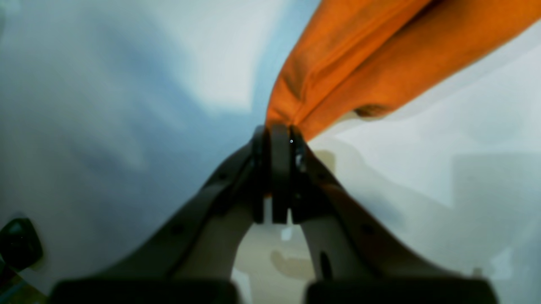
The 3D distance between the spot at pixel column 360, row 223 and the spot at pixel column 91, row 56 comes to 27.1 centimeters.
Seen from the camera, the spot at pixel column 360, row 223 lies at a depth of 6.4 centimeters.
Relative to the camera, the spot at pixel column 91, row 56 sits at a depth of 21.3 centimeters.
The spot at pixel column 47, row 171 sits 26.4 centimeters from the camera.
